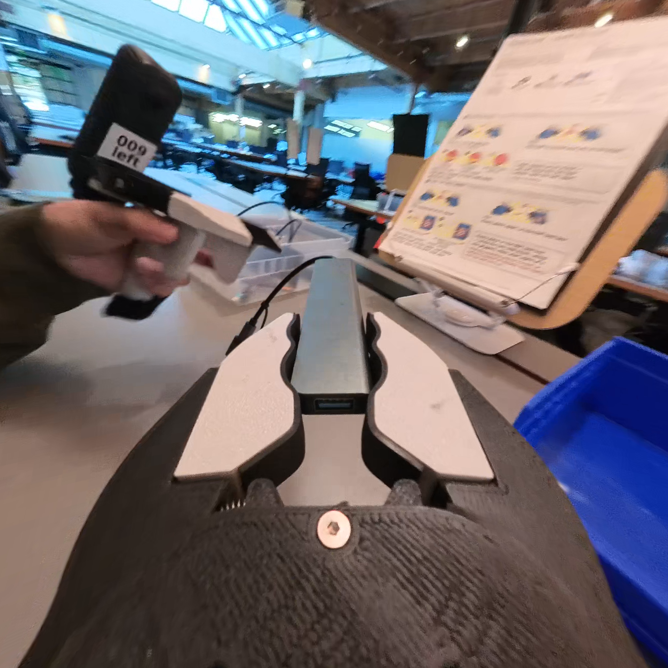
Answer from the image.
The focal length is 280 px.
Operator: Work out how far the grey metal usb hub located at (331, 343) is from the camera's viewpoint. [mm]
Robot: The depth is 112 mm.
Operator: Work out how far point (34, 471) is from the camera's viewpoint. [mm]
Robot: The depth is 205 mm.
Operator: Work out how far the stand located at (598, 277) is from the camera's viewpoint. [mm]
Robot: The depth is 356 mm.
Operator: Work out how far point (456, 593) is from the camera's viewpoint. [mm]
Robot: The depth is 43 mm.
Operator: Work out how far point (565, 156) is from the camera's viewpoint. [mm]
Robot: The depth is 402 mm.
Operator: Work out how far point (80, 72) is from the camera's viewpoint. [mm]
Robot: The depth is 4982 mm.
